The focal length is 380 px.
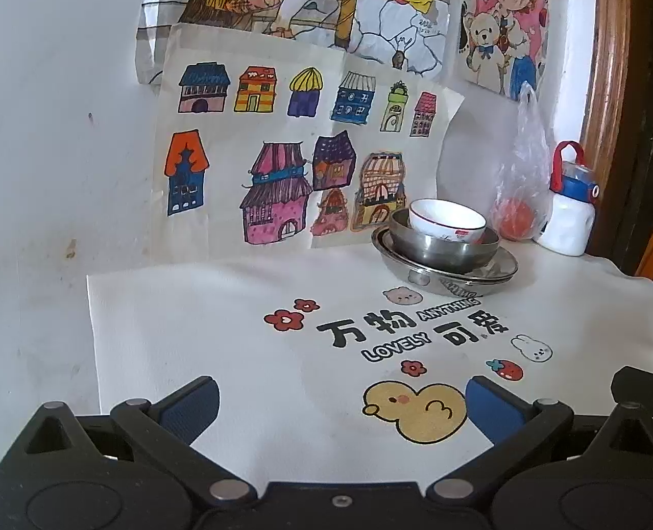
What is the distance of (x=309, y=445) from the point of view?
195mm

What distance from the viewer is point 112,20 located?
0.245m

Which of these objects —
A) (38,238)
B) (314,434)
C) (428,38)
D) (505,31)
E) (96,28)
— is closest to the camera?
(314,434)

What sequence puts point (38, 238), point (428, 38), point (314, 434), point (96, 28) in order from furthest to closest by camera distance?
point (428, 38), point (38, 238), point (96, 28), point (314, 434)

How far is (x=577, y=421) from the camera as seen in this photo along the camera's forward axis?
80 millimetres

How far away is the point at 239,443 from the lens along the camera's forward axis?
18.9cm

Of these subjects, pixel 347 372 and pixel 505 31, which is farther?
pixel 505 31

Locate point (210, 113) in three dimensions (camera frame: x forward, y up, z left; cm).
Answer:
(33.4, 14.6, 11.1)

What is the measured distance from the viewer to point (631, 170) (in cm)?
67.5

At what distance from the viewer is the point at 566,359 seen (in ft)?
0.965

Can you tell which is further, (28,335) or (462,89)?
(462,89)

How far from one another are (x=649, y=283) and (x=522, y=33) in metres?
0.492

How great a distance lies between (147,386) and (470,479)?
8.46 inches

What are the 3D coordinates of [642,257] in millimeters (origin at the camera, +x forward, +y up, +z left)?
(774, 35, -853)

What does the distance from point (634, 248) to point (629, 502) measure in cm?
103.8

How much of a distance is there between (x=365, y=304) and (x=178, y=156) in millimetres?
226

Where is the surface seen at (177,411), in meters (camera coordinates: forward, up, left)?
(0.104, -0.044, 0.046)

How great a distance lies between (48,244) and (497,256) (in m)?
0.493

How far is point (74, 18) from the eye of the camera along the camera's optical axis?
22.4 centimetres

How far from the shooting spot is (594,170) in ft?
1.950

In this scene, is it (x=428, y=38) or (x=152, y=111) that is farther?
(x=428, y=38)

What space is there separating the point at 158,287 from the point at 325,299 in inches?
6.06

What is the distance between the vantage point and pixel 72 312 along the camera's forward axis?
1.079 ft
